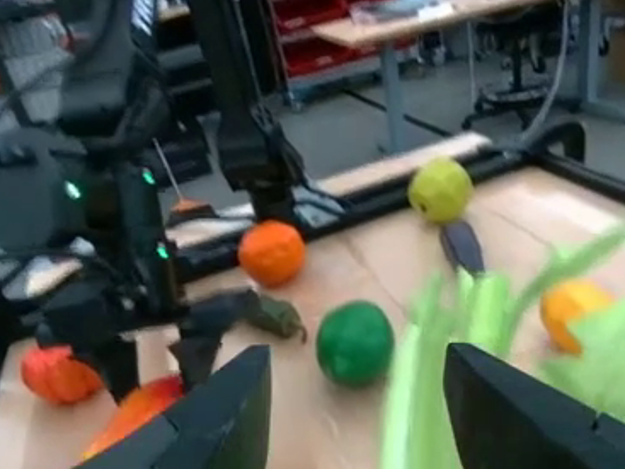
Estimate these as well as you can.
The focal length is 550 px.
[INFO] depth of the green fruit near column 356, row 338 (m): 0.434
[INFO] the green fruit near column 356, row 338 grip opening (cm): 6.5
